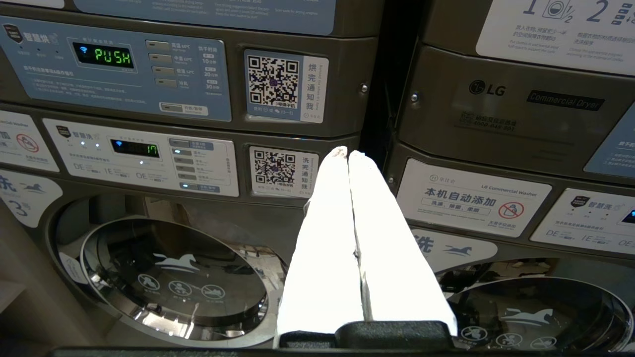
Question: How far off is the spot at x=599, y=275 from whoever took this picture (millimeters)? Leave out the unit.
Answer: 520

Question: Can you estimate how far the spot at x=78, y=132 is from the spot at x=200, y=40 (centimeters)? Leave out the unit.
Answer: 24.9

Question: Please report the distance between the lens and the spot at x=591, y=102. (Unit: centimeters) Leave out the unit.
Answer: 34.2

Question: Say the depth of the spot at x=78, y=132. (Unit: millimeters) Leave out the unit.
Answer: 459

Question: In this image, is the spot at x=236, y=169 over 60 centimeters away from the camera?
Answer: nope

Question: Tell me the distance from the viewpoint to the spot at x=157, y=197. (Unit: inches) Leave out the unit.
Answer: 20.7

